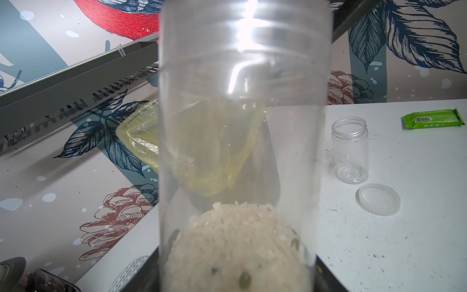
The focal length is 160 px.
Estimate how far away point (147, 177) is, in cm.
58.1
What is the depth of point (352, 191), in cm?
32.5
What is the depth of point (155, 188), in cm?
59.8
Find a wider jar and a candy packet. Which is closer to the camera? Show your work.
Wider jar: at (349, 128), depth ≈ 30.9 cm
Candy packet: at (417, 118), depth ≈ 37.3 cm
Depths: 30.9 < 37.3
Answer: wider jar
